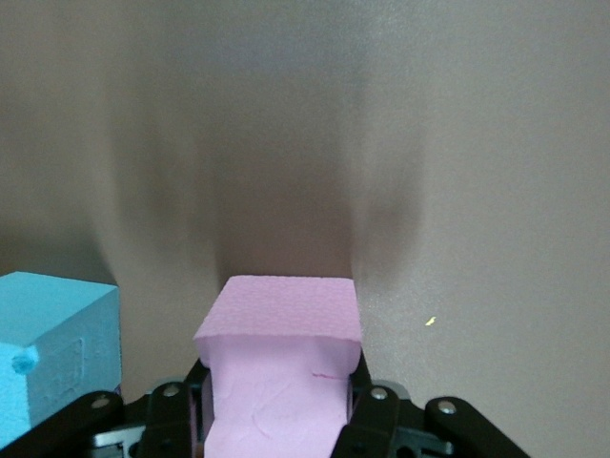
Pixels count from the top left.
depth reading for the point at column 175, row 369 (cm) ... 20
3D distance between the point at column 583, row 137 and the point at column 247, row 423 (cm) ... 18
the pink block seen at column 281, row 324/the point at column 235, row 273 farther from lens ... point at column 235, row 273
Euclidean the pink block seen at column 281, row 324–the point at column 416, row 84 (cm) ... 12
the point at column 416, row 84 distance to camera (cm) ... 16
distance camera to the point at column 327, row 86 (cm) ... 16
